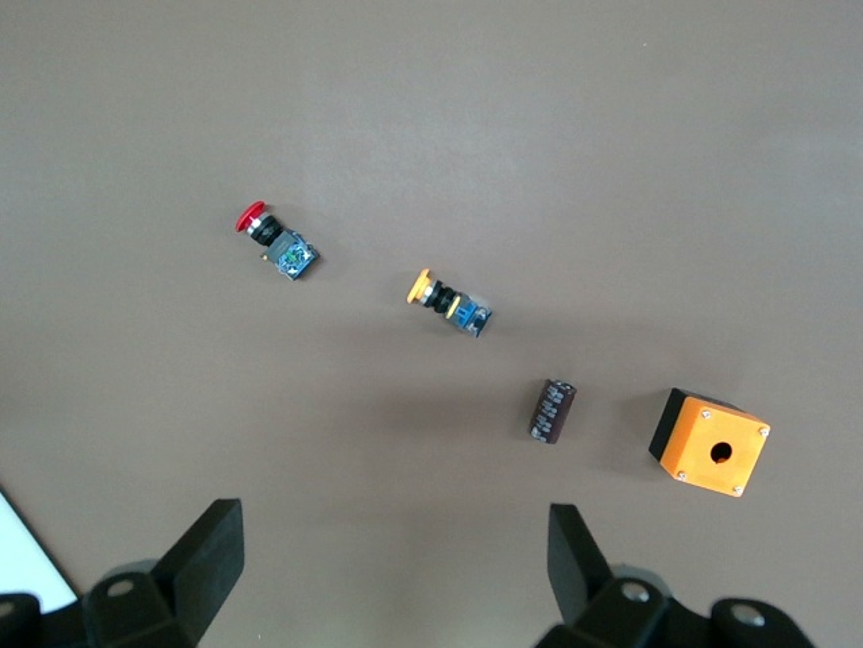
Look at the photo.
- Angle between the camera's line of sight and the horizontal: 80°
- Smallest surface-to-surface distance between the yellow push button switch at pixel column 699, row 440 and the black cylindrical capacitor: 0.098 metres
